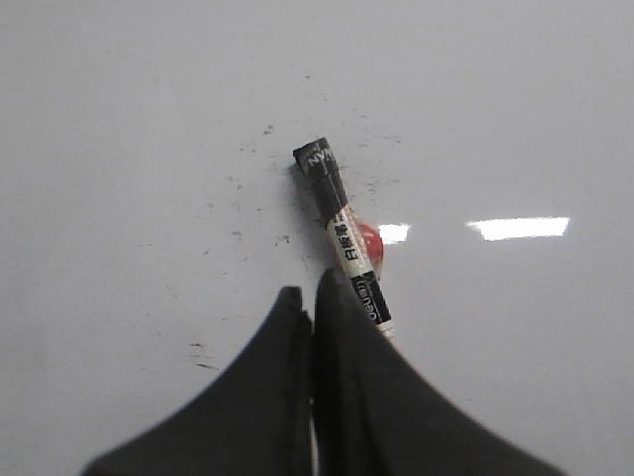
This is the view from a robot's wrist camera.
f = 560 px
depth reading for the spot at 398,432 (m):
0.069
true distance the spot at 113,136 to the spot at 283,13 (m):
0.133
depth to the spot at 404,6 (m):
0.344
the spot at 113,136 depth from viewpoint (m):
0.351
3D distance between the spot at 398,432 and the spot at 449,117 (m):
0.295
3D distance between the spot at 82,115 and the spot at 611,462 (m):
0.373
